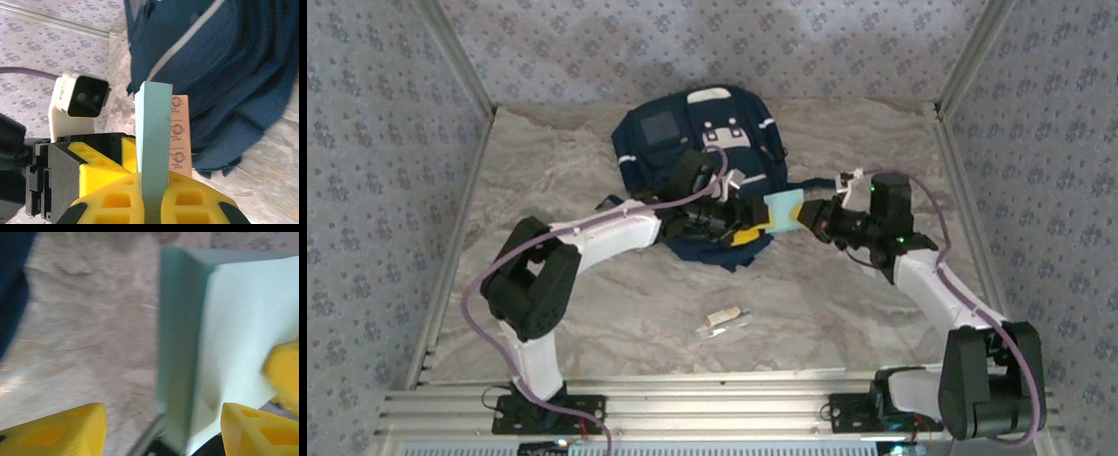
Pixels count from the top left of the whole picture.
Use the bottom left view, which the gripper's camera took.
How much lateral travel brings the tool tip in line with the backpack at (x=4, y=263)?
4.2 inches to the left

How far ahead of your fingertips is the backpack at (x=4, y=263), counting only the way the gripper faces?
3.4 inches

